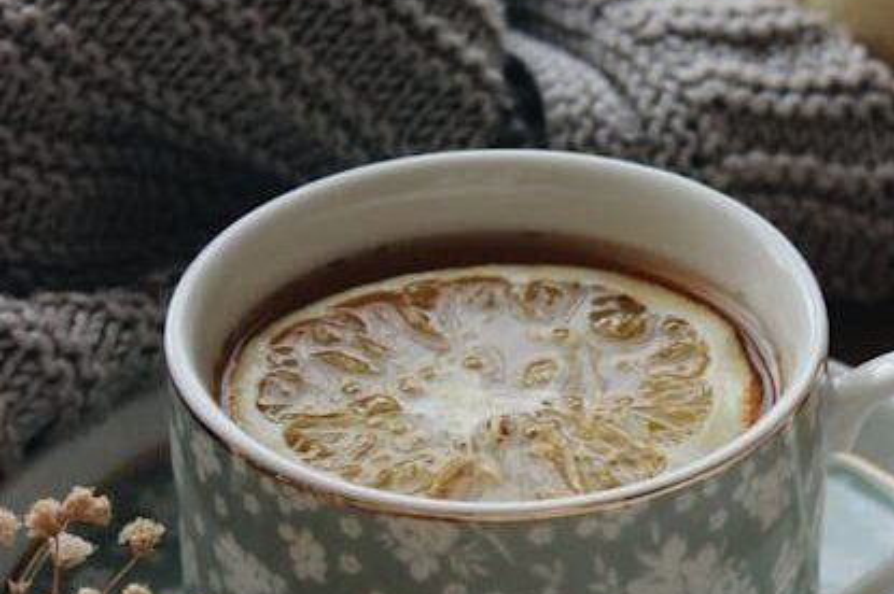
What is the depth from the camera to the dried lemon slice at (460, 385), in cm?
49.8
